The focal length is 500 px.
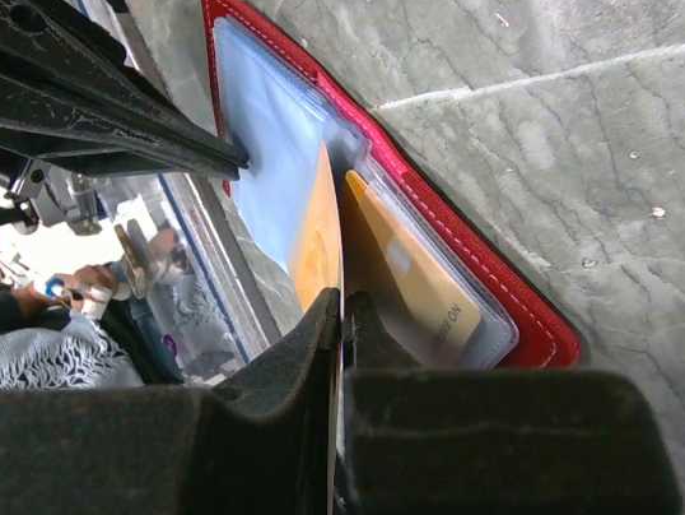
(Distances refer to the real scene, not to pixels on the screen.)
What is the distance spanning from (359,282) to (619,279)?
7.5cm

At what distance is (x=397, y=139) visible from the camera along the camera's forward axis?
0.130 m

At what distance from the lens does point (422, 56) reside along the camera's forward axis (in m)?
0.111

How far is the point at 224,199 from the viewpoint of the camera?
0.884 ft

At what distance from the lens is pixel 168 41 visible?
0.819 feet

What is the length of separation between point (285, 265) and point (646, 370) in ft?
0.473

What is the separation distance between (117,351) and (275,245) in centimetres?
92.3

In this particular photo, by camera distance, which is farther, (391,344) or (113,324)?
(113,324)

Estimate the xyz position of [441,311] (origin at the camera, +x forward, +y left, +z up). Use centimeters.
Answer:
(12.5, -2.5, -1.3)

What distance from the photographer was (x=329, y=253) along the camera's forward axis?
0.510 feet

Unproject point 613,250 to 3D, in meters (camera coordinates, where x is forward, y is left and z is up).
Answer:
(0.091, -0.051, 0.001)

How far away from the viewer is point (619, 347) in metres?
0.098

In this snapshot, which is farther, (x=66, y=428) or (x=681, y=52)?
(x=681, y=52)

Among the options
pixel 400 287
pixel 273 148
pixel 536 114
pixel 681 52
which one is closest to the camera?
pixel 681 52

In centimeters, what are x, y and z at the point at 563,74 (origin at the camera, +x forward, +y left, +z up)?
(8.5, -3.9, 3.2)

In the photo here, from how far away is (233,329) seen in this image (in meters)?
0.365

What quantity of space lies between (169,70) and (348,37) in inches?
6.65

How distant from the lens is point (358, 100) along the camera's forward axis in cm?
13.7

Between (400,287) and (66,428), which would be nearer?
(66,428)

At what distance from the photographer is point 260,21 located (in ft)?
0.510

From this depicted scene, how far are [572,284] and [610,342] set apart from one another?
0.014 meters

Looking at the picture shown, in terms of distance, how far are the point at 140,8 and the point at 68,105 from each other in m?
0.131

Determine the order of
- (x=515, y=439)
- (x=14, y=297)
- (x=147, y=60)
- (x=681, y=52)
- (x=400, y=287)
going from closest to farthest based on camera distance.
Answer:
(x=515, y=439)
(x=681, y=52)
(x=400, y=287)
(x=147, y=60)
(x=14, y=297)
